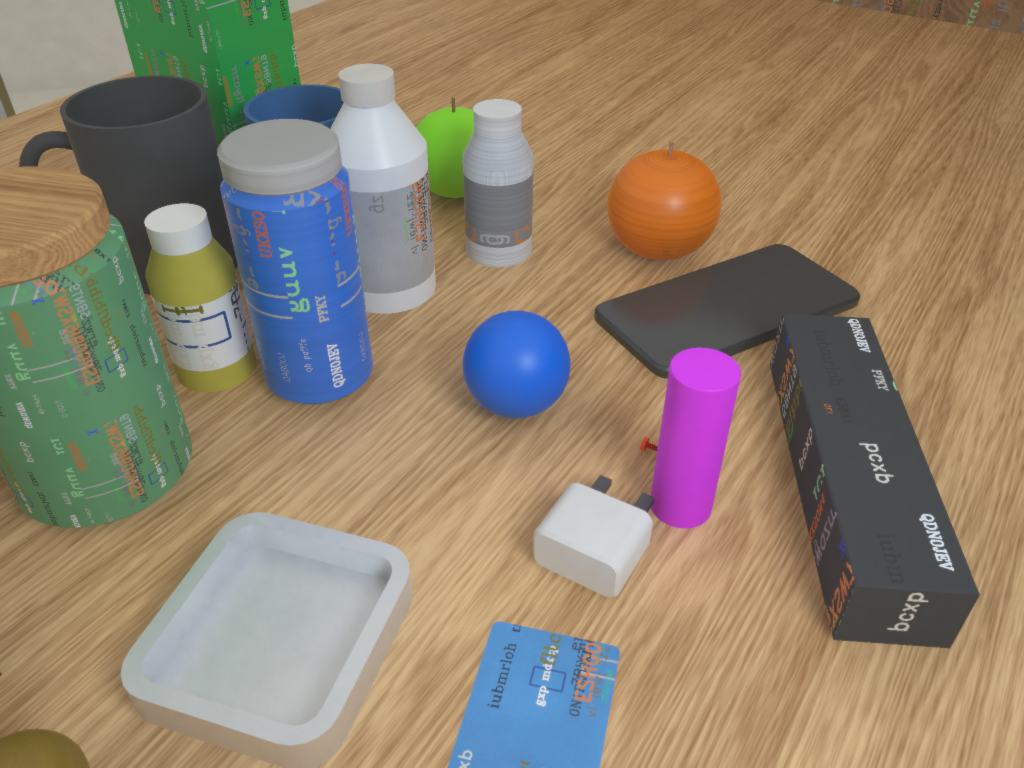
What's the camera's distance to the charger @ <594, 537>?
A) 10.7 cm
B) 19.9 cm
C) 37.0 cm
C
What's the depth to the phone @ <723, 306>?
A) 53.2 cm
B) 31.5 cm
C) 90.0 cm
D) 152.3 cm
A
How far back from the lens is the box @ <867, 489>?
A) 25.7 cm
B) 37.4 cm
B
What's the camera depth reading for the ball @ <516, 364>?
A) 42.7 cm
B) 26.8 cm
A
I'd like to know the distance between the box @ <867, 489> and the phone @ <723, 306>.
A) 27.0 cm
B) 18.5 cm
B
Hey, which is nearer the camera, the surface at <873, 590> or the surface at <217, 499>?
A) the surface at <217, 499>
B) the surface at <873, 590>
B
